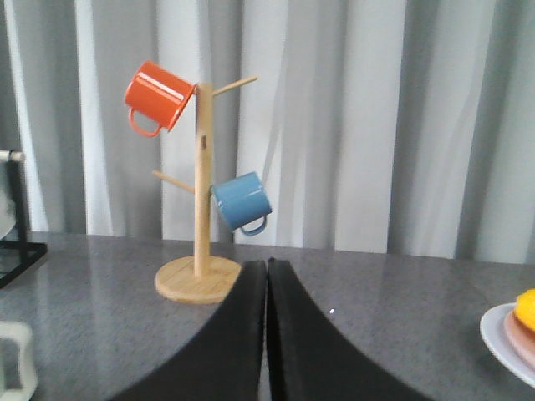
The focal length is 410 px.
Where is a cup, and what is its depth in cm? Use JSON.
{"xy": [240, 198], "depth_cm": 55.4}
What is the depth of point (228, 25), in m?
0.667
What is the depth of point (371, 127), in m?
0.684
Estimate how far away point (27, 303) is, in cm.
52.6
